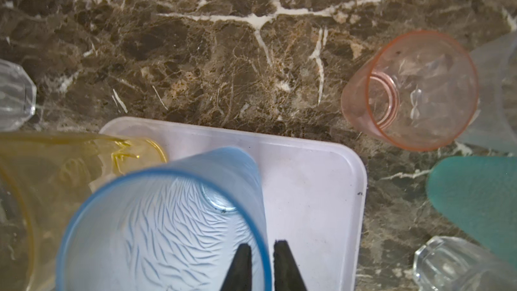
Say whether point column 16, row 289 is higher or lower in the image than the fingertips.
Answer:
lower
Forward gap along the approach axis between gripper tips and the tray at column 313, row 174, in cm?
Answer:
11.4 cm
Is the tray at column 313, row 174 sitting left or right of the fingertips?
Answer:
right
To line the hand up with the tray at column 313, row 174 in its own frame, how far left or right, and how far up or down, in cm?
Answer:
right by 5.3 cm and down by 4.8 cm
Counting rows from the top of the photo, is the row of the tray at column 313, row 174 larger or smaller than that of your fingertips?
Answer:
smaller
